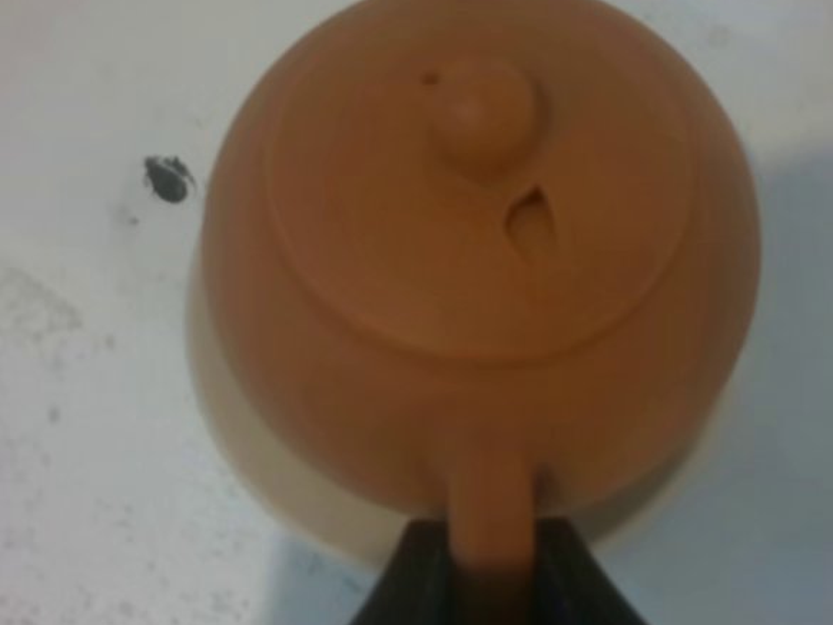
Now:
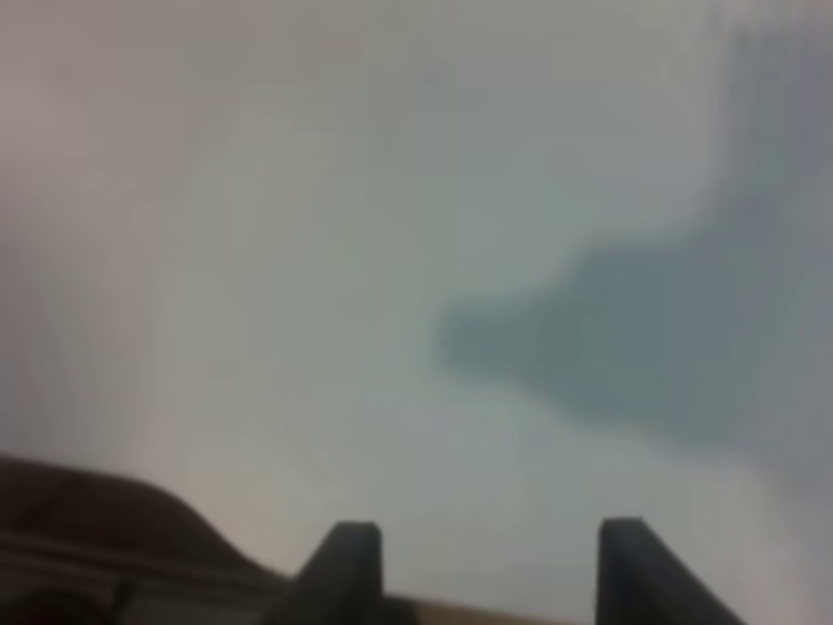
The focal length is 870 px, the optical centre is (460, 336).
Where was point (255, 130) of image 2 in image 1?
out of view
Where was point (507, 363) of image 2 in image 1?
out of view
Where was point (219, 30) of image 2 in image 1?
out of view
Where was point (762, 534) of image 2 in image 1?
out of view
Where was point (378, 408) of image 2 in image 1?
out of view
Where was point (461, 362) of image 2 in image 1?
out of view
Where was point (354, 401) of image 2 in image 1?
out of view
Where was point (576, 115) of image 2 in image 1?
out of view
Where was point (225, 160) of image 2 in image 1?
out of view
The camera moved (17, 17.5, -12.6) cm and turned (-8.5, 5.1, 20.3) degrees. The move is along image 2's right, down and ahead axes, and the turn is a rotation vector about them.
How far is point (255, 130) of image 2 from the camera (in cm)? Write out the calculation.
In image 1: out of view, so can't triangulate
Estimated depth ~ 30.8 cm
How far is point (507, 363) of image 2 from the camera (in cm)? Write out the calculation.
In image 1: out of view, so can't triangulate
Estimated depth ~ 30.6 cm
